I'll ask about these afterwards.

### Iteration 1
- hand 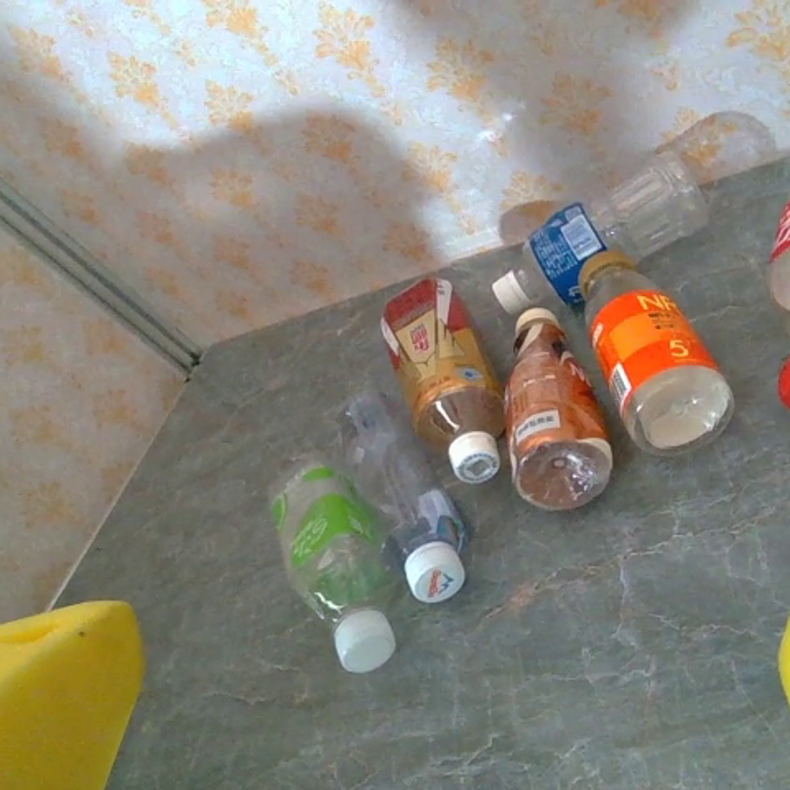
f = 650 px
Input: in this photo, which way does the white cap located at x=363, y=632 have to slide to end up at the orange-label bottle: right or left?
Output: right

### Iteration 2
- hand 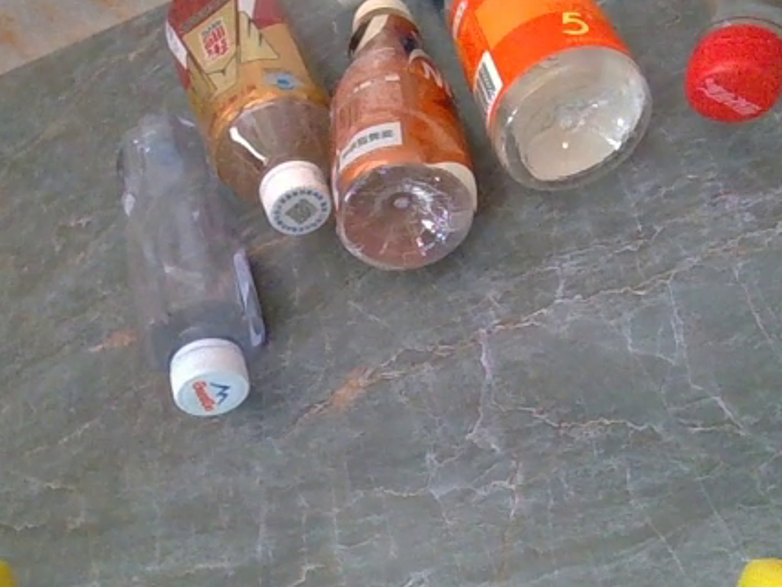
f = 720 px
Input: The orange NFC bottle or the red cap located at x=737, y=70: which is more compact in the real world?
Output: red cap
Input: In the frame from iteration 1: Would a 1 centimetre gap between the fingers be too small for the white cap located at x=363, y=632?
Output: Yes
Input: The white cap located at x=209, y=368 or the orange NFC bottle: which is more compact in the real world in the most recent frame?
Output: white cap
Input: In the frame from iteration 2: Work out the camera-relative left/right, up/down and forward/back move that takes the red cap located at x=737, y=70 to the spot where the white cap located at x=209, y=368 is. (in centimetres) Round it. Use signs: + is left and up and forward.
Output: +18, -10, +6
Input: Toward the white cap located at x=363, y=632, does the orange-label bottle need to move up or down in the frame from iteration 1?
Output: down
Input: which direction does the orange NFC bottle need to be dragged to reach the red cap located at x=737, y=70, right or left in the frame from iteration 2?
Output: right
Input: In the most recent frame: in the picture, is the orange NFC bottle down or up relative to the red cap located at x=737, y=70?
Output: down
